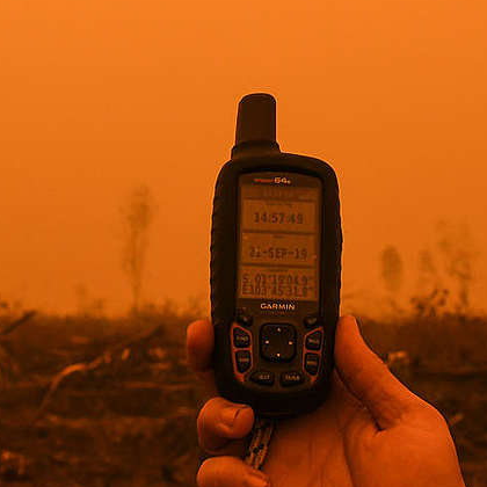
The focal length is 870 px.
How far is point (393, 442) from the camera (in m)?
0.411
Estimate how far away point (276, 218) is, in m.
0.432
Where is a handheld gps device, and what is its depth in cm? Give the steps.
Pixel: (274, 271)
Edges: (267, 93), (278, 416)
Apparent span = √((278 - 267)² + (416 - 93)²) = 323 px
Actual span ≈ 16.0 cm
Distance from the camera = focal length × actual span / apparent span = 870 × 16.0 / 323 = 43.1 cm
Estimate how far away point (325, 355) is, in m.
0.419
